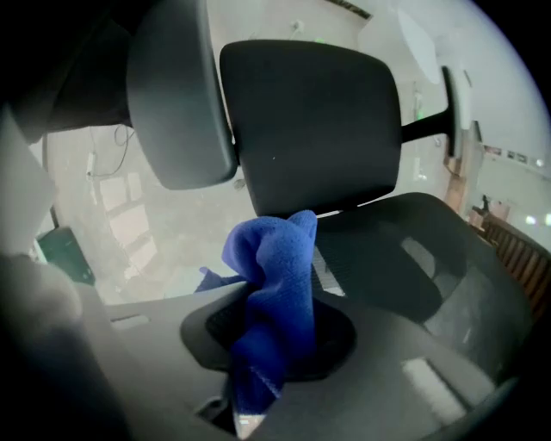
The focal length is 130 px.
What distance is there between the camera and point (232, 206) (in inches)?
31.70

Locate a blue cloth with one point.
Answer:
(274, 266)

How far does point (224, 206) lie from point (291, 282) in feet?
2.678

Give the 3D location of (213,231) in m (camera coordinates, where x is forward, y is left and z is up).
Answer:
(0.835, 0.415, -0.082)

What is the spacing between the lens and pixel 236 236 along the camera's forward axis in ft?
0.304

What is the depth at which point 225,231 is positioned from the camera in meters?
0.838

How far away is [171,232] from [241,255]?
104.0 cm

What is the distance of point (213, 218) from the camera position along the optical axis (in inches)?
32.23

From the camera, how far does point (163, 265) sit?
2.832 feet

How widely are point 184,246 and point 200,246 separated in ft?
0.440

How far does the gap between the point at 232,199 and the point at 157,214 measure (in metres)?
0.613

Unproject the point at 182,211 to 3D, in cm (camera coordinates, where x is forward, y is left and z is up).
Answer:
(79.4, 63.1, 5.4)

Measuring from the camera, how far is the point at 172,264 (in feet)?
2.840

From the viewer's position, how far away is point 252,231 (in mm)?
89

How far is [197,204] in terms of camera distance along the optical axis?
792mm
